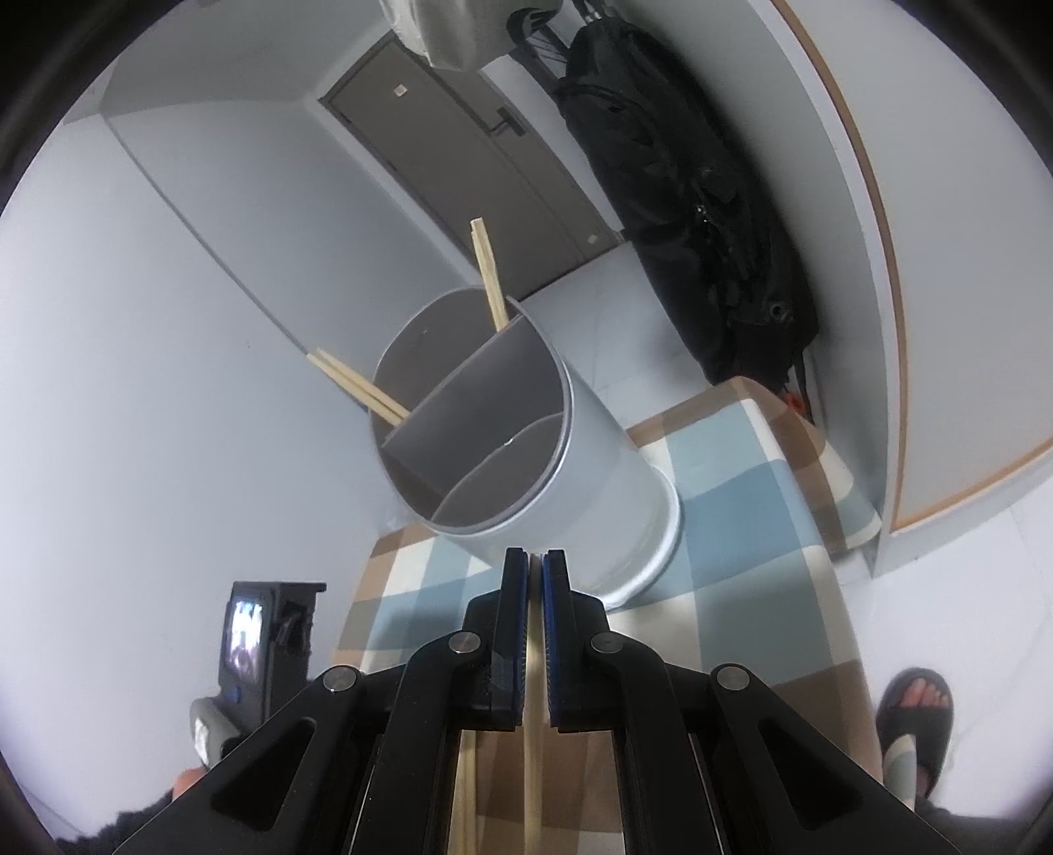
[request] Hey, how wide's the tall white cylindrical utensil holder near <506, 452> in inches?
[reply] I'd estimate 3.8 inches.
[request] So how far is the tall white cylindrical utensil holder near <506, 452> from the black bag near <722, 265> in inches?
[reply] Roughly 11.7 inches in a straight line.
